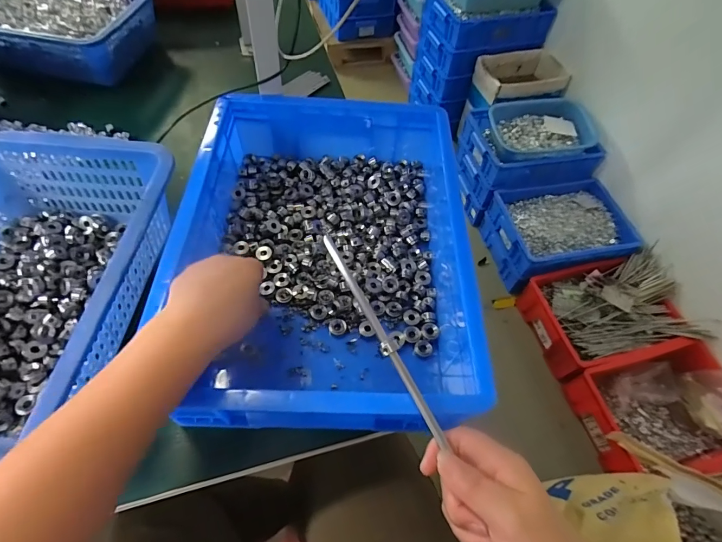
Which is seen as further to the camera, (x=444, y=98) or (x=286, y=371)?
(x=444, y=98)

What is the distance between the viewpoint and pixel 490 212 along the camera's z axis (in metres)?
1.50

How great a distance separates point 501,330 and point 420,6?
147.0 cm

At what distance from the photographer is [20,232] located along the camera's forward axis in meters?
0.48

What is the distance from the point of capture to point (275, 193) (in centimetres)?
55.3

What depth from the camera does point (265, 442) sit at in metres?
0.42

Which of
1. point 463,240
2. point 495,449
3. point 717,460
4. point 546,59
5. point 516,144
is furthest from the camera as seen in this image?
point 546,59

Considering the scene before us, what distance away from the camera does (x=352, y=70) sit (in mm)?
2289

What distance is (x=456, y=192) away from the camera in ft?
1.47

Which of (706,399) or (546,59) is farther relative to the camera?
(546,59)

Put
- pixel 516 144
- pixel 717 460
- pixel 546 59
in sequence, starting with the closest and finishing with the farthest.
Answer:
pixel 717 460 → pixel 516 144 → pixel 546 59

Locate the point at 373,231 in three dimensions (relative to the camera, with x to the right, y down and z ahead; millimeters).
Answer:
(16, -52, 527)

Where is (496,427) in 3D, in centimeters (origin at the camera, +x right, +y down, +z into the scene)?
(44.1, 50.8, 129.4)

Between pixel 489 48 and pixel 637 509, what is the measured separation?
1.65 meters

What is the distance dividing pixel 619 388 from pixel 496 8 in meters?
1.45

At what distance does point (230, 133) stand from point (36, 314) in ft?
1.01

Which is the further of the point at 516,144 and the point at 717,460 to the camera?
the point at 516,144

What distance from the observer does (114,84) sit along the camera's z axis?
708 mm

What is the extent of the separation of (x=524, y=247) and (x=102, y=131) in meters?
1.19

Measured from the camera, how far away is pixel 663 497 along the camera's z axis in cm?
57.9

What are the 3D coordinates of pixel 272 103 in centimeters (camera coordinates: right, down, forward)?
(-11.8, -22.4, 53.1)

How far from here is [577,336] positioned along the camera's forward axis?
47.57 inches

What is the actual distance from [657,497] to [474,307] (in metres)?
0.49
